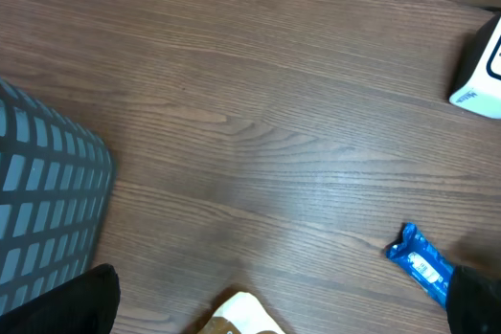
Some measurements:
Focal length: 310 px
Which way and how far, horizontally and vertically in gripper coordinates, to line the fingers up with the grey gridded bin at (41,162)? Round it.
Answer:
0.19 m to the left and 0.03 m down.
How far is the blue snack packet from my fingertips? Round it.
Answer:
0.38 m.
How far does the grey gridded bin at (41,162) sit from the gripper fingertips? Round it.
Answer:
0.24 m.
